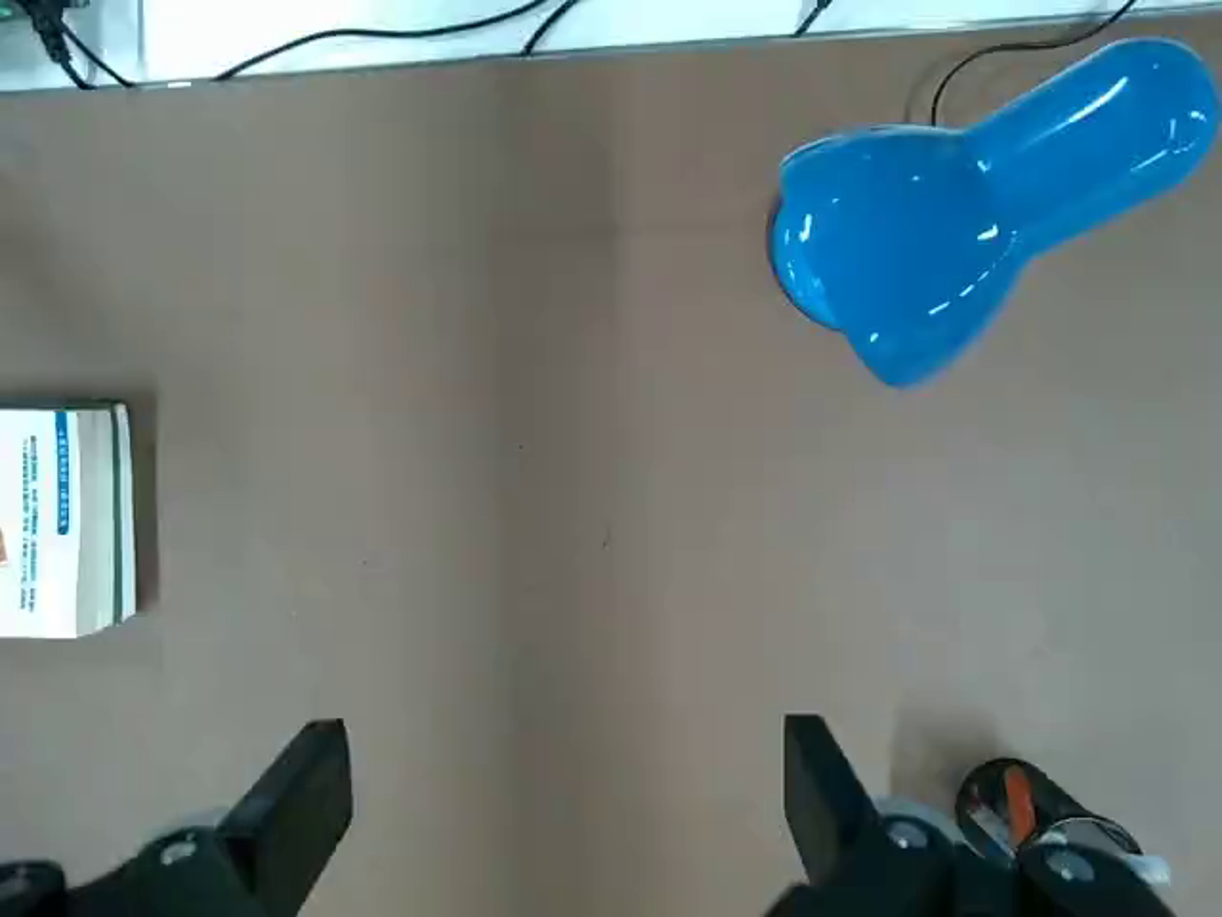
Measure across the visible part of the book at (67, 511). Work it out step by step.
Physical size ≈ 16.8 cm
Edges: (67, 407), (67, 637)
Size in pixels = 637 − 407 = 230 px
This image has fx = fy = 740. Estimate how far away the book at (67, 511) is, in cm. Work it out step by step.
Distance from the camera = focal length × physical size ÷ size in pixels = 740 × 16.8 ÷ 230 = 54.1 cm
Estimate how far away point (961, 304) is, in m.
0.28
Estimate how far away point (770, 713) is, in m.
0.59
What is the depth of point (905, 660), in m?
0.58
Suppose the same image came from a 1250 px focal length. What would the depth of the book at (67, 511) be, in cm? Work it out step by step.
Distance from the camera = focal length × physical size ÷ size in pixels = 1250 × 16.8 ÷ 230 = 91.3 cm
